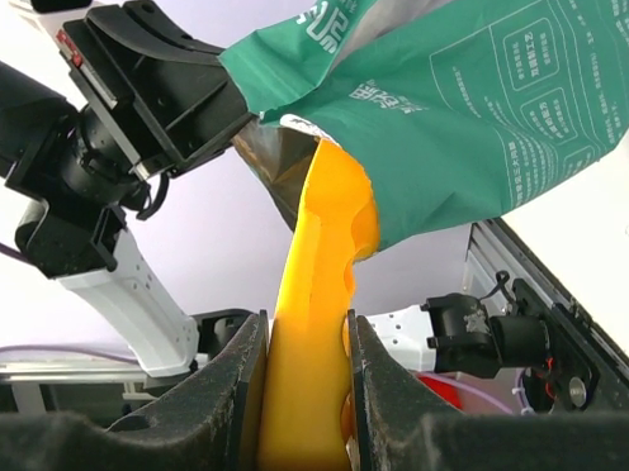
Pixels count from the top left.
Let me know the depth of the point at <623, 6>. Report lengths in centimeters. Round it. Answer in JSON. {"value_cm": 27}
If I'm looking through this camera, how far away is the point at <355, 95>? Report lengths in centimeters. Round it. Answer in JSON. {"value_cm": 23}
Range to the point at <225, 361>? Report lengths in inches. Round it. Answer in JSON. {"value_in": 4}
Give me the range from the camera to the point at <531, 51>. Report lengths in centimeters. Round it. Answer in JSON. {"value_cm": 26}
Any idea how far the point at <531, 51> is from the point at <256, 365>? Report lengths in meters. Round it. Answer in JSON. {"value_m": 0.24}
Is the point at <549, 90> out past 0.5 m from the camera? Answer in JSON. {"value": false}
